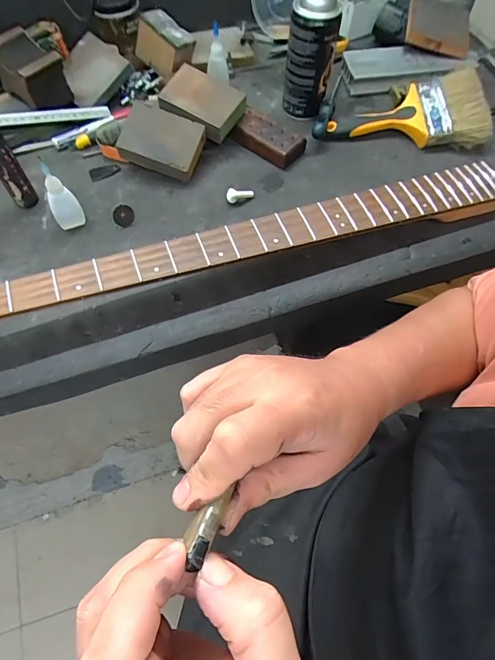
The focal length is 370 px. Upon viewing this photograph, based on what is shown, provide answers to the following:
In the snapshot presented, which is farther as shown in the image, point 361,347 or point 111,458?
point 111,458

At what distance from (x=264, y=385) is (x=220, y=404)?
0.025 m

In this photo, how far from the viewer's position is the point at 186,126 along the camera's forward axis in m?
0.520

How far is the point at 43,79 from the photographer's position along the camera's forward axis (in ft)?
1.869

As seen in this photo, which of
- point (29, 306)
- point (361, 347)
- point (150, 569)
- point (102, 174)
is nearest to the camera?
point (150, 569)

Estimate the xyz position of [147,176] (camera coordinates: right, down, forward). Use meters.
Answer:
(-0.140, -0.209, 0.545)

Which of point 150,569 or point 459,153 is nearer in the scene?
point 150,569

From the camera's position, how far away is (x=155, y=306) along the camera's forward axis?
0.438 m

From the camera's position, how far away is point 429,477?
0.900 ft

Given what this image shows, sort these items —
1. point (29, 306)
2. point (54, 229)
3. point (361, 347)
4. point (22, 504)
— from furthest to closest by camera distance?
1. point (22, 504)
2. point (54, 229)
3. point (29, 306)
4. point (361, 347)

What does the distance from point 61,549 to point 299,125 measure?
1.136 metres

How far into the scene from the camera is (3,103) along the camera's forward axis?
649mm

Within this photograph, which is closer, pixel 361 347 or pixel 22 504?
pixel 361 347

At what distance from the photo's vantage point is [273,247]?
43.2 cm

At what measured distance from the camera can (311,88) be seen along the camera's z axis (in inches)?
22.76

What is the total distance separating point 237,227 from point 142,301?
0.453 feet

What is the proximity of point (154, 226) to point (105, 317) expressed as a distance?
0.148m

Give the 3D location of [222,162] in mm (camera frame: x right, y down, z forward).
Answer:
(-36, -231, 558)

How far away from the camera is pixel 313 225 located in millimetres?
448

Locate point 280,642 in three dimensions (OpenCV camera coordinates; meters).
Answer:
(0.013, 0.122, 0.133)

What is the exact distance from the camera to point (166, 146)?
51.6cm

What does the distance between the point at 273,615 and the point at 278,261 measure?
380mm

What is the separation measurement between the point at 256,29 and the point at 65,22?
1.078 ft
